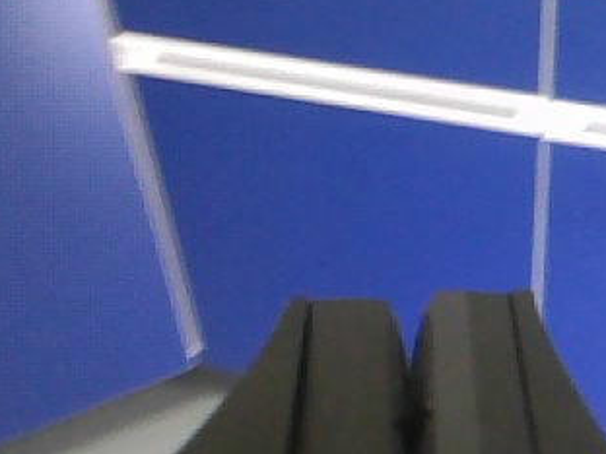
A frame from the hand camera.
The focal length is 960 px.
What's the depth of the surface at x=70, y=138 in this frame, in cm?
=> 89.2 centimeters
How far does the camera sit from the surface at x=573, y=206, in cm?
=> 77.5 centimeters
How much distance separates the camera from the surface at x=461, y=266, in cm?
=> 87.5 centimeters
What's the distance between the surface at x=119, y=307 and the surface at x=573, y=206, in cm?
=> 50.4 centimeters
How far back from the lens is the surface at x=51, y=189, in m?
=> 0.919 meters
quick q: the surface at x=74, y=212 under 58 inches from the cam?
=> yes
